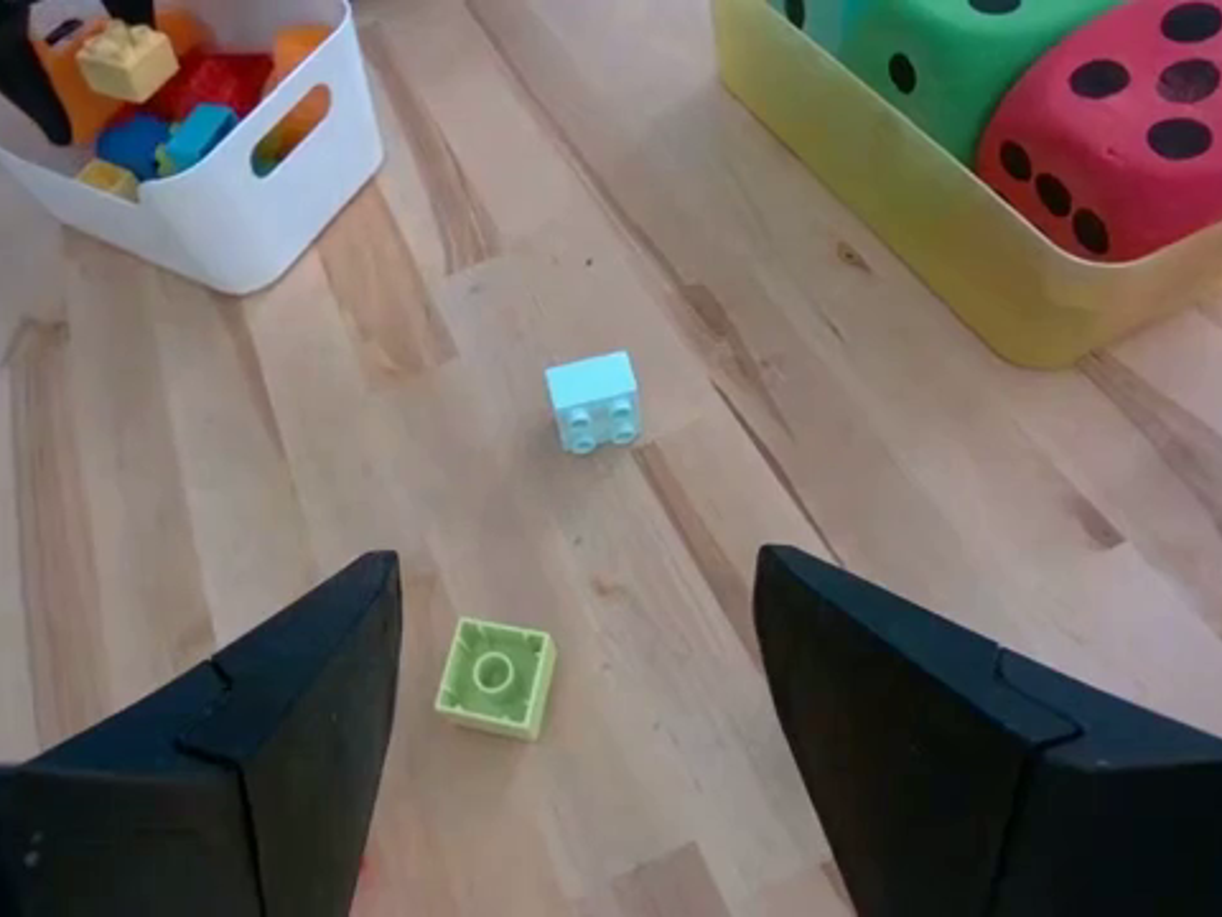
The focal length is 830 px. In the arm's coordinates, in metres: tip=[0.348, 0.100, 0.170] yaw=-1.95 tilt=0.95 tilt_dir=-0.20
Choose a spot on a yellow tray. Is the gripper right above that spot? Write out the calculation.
Yellow tray: pixel (905, 230)
Spot straight below the gripper: (693, 815)
Gap right in the picture ≈ 0.111 m
Gap up in the picture ≈ 0.215 m
Picture right, in the arm's axes = (cos(yaw), sin(yaw)) = (cos(-1.95), sin(-1.95)) = (-0.370, -0.929)
Picture up, in the arm's axes = (-sin(yaw), cos(yaw)) = (0.929, -0.370)
Move = gap right × picture right + gap up × picture up = 0.111 × (-0.370, -0.929) + 0.215 × (0.929, -0.370) = (0.159, -0.183) m
Target = tip + move = (0.348, 0.100) + (0.159, -0.183) = (0.507, -0.083) m
Distance to move = √(0.159² + (-0.183)²) = 0.242 m
Lined up (within 0.02 m)? 0.242 ≥ 0.02, so no
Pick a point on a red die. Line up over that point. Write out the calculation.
Red die: pixel (1172, 141)
Spot straight below the gripper: (693, 815)
Gap right in the picture ≈ 0.171 m
Gap up in the picture ≈ 0.175 m
Picture right, in the arm's axes = (cos(yaw), sin(yaw)) = (cos(-1.95), sin(-1.95)) = (-0.370, -0.929)
Picture up, in the arm's axes = (-sin(yaw), cos(yaw)) = (0.929, -0.370)
Move = gap right × picture right + gap up × picture up = 0.171 × (-0.370, -0.929) + 0.175 × (0.929, -0.370) = (0.099, -0.224) m
Target = tip + move = (0.348, 0.100) + (0.099, -0.224) = (0.447, -0.124) m
Distance to move = √(0.099² + (-0.224)²) = 0.245 m
Lined up before moving (within 0.02 m)? 0.245 ≥ 0.02, so no
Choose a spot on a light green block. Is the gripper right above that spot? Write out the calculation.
Light green block: pixel (495, 678)
Spot straight below the gripper: (693, 815)
Gap right in the picture ≈ -0.058 m
Gap up in the picture ≈ 0.040 m
Picture right, in the arm's axes = (cos(yaw), sin(yaw)) = (cos(-1.95), sin(-1.95)) = (-0.370, -0.929)
Picture up, in the arm's axes = (-sin(yaw), cos(yaw)) = (0.929, -0.370)
Move = gap right × picture right + gap up × picture up = -0.058 × (-0.370, -0.929) + 0.040 × (0.929, -0.370) = (0.059, 0.039) m
Target = tip + move = (0.348, 0.100) + (0.059, 0.039) = (0.407, 0.139) m
Distance to move = √(0.059² + 0.039²) = 0.071 m
Lined up (within 0.02 m)? 0.071 ≥ 0.02, so no
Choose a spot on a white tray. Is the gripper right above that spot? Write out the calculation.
White tray: pixel (230, 217)
Spot straight below the gripper: (693, 815)
Gap right in the picture ≈ -0.175 m
Gap up in the picture ≈ 0.247 m
Picture right, in the arm's axes = (cos(yaw), sin(yaw)) = (cos(-1.95), sin(-1.95)) = (-0.370, -0.929)
Picture up, in the arm's axes = (-sin(yaw), cos(yaw)) = (0.929, -0.370)
Move = gap right × picture right + gap up × picture up = -0.175 × (-0.370, -0.929) + 0.247 × (0.929, -0.370) = (0.294, 0.071) m
Target = tip + move = (0.348, 0.100) + (0.294, 0.071) = (0.642, 0.171) m
Distance to move = √(0.294² + 0.071²) = 0.302 m
Lined up (within 0.02 m)? 0.302 ≥ 0.02, so no
